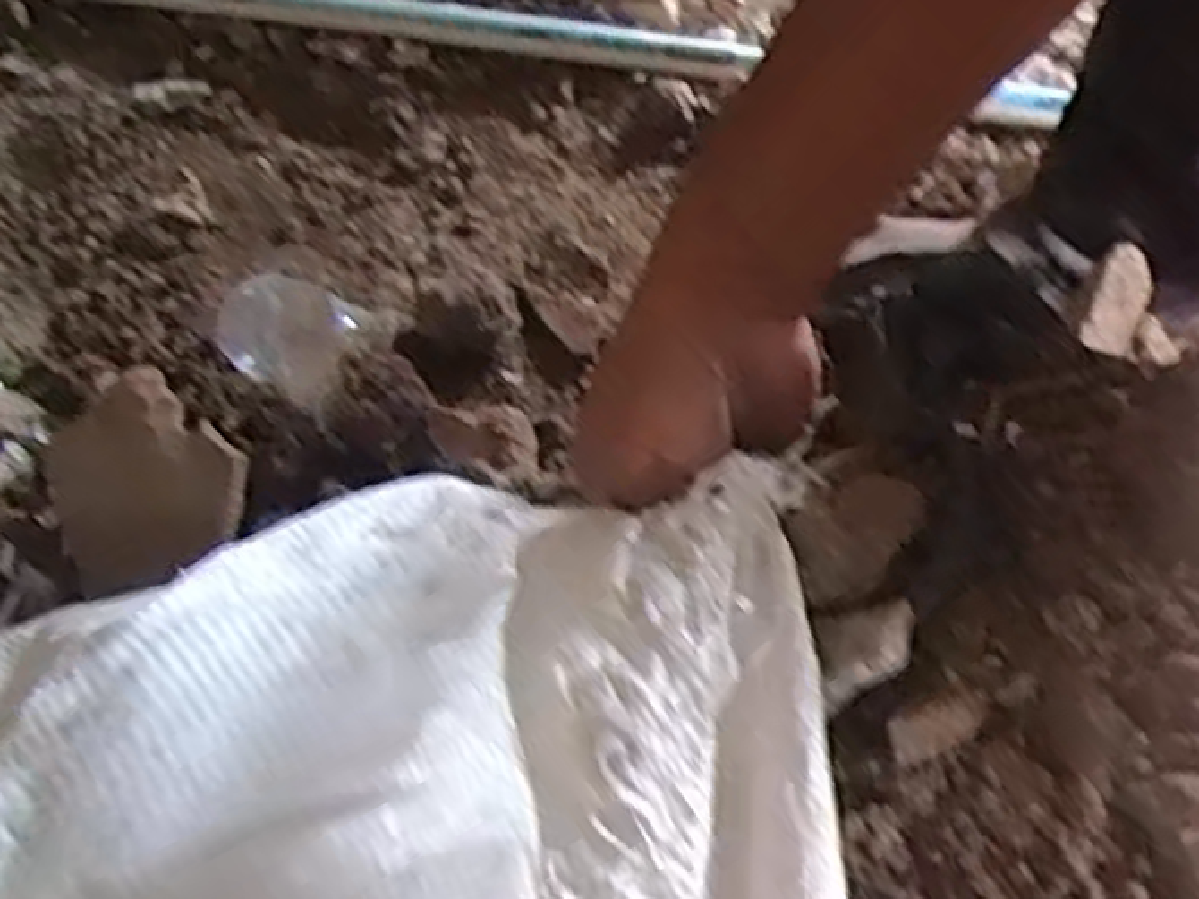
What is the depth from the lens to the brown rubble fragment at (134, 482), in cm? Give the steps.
Edge pixels: (68, 557), (240, 451)
Physical size across the view ≈ 9.4 cm
Apparent size = √((240 − 68)² + (557 − 451)²) = 202 px
Focal length ≈ 1240 px
Distance = focal length × physical size ÷ apparent size = 1240 × 9.4 ÷ 202 = 57.7 cm
